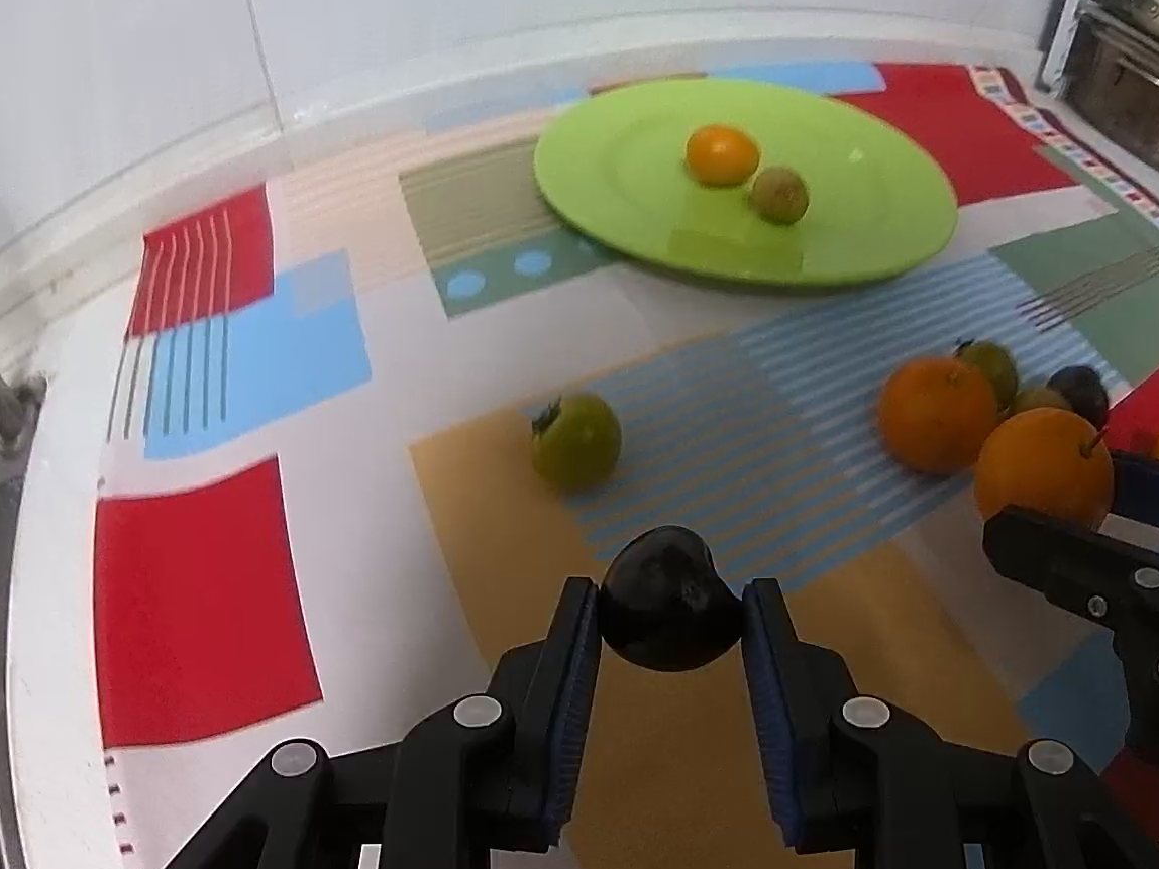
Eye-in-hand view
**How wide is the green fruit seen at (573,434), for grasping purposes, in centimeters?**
2.6 cm

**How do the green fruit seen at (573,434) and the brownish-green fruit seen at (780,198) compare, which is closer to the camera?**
The green fruit

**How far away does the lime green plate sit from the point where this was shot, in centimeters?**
29.5 cm

